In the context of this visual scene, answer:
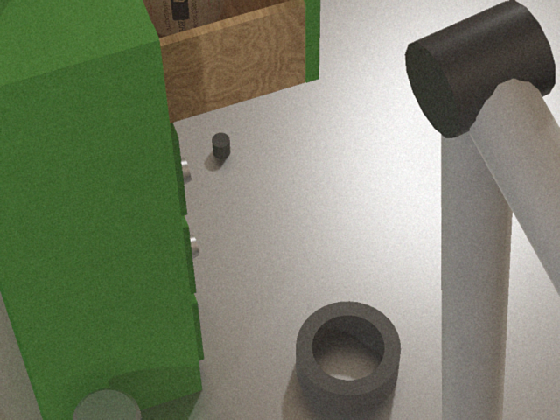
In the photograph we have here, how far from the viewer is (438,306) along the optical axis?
1725 mm

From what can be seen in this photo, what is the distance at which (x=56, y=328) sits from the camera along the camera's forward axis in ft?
4.794

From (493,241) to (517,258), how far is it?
0.556m

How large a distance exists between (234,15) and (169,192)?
0.165m

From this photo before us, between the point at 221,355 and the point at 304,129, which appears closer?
the point at 221,355

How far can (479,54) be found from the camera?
106.6cm

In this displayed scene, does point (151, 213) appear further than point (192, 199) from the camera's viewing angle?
No

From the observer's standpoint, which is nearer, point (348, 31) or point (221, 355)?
point (221, 355)

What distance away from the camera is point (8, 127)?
46.86 inches

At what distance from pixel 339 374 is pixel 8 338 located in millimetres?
362

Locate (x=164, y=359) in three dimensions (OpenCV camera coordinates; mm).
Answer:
(-116, 150, 1587)

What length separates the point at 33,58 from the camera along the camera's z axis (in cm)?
116.1

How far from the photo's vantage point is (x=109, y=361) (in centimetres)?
155.1

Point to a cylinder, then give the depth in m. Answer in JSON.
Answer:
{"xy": [220, 145], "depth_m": 1.813}

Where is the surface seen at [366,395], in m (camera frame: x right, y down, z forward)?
(0.089, 0.192, 1.625)

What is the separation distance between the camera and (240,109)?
1869 mm

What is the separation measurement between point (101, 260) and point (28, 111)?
24.1 cm

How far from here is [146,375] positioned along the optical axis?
63.10 inches
